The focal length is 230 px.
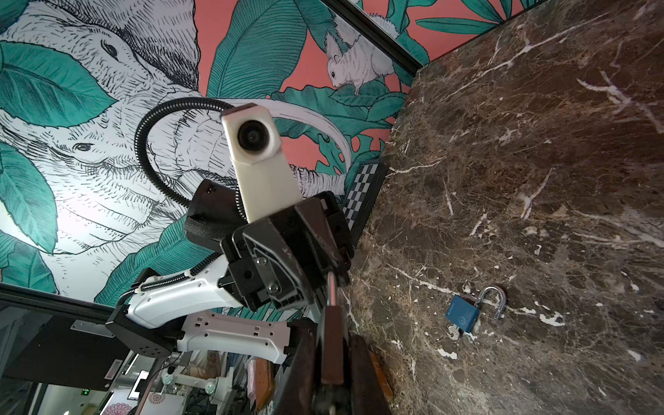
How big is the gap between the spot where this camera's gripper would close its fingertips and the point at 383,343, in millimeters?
408

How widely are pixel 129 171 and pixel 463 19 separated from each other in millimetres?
896

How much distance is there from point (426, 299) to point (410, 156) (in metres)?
0.34

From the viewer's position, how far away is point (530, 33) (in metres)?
0.41

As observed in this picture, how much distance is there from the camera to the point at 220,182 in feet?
2.21

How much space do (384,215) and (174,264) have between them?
0.62 meters

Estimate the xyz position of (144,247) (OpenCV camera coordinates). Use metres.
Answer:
(-0.518, 0.083, 0.651)

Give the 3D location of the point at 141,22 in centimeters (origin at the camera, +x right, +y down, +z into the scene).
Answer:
(-44.6, -42.8, 55.2)

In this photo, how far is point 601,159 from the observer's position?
263 mm

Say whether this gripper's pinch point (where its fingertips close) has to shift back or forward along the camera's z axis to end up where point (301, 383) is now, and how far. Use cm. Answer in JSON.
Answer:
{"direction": "back", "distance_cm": 3.2}

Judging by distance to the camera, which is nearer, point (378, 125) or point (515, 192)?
point (515, 192)

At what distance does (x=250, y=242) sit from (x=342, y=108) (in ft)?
2.20

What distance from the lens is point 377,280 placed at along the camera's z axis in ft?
1.75

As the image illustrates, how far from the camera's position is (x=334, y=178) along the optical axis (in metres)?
0.77

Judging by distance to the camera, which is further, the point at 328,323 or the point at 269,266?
the point at 269,266

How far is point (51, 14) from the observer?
505mm

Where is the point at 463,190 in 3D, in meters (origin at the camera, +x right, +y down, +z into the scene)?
(0.239, -0.041, 0.414)

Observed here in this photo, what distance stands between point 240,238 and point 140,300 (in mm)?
293

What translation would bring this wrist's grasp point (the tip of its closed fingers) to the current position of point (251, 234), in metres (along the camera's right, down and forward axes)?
(-0.052, -0.038, 0.065)

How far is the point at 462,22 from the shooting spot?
1.815ft

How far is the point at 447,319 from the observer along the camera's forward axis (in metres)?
0.35

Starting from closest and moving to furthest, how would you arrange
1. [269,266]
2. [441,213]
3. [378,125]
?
1. [269,266]
2. [441,213]
3. [378,125]

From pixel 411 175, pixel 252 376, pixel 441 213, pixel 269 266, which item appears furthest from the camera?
pixel 252 376

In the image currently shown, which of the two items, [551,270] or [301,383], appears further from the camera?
[551,270]

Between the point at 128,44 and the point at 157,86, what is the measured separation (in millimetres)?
96

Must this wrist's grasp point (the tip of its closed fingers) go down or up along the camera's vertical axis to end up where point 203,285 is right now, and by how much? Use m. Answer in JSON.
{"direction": "down", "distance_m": 0.038}

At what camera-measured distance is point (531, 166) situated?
0.33 metres
